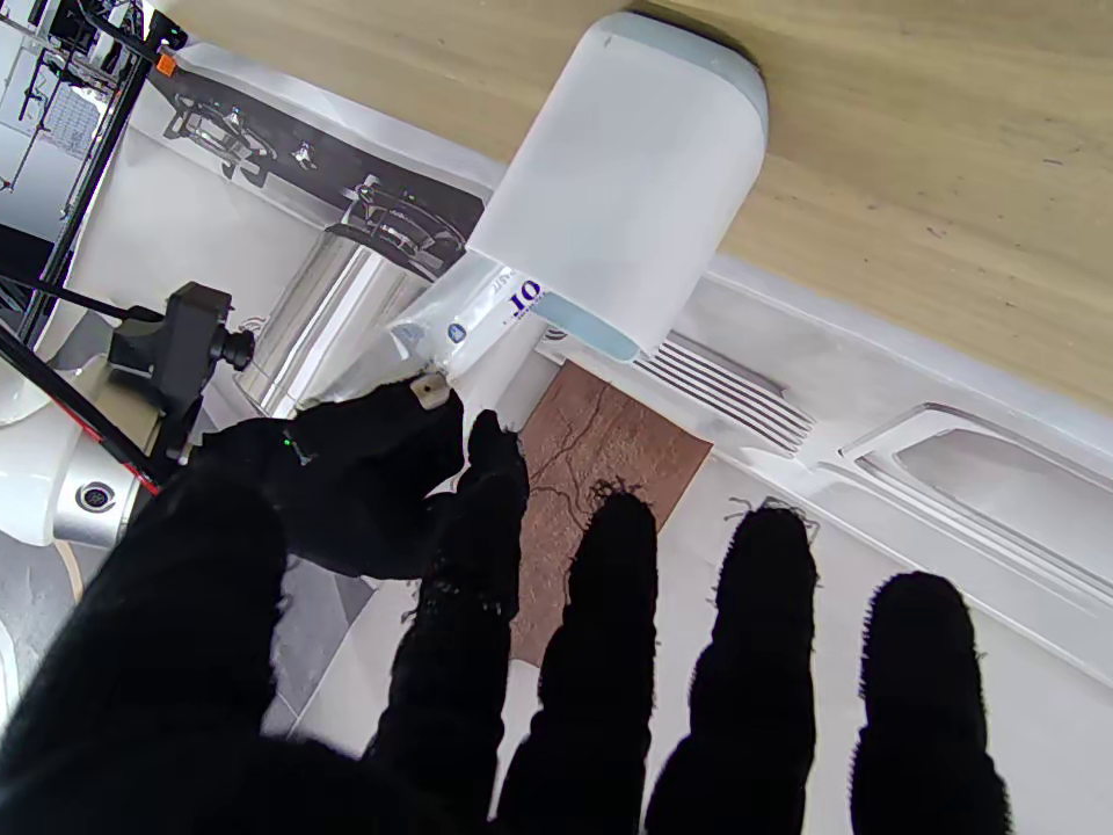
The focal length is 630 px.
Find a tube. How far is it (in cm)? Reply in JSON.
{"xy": [468, 325], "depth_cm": 27.4}
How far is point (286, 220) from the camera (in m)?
0.80
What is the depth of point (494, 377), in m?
0.64
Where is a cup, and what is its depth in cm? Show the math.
Pixel: (624, 186)
Edge pixels: (532, 125), (723, 234)
Span in the image = √((723 − 532)² + (234 − 125)²) = 220 px
Actual span ≈ 9.3 cm
Depth = focal length × actual span ÷ span in the image = 630 × 9.3 ÷ 220 = 26.6 cm
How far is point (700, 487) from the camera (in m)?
0.56
